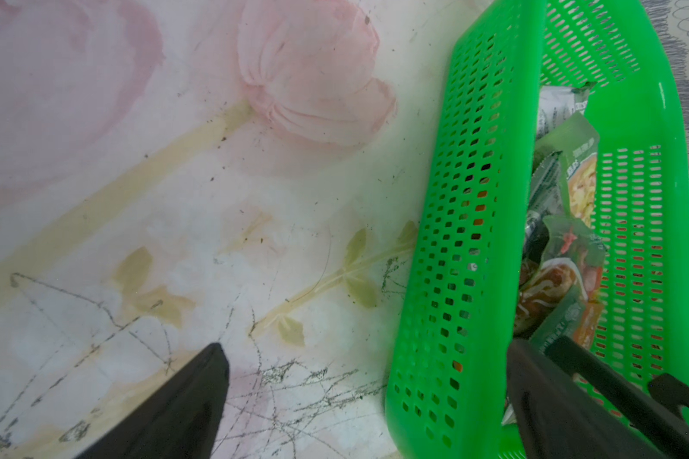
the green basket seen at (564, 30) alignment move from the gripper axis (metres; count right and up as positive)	[0.169, 0.093]
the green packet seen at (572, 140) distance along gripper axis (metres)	0.138
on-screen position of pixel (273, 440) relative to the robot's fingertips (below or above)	below
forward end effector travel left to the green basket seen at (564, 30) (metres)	0.218
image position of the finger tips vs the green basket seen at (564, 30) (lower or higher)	lower
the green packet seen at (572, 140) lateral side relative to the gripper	right
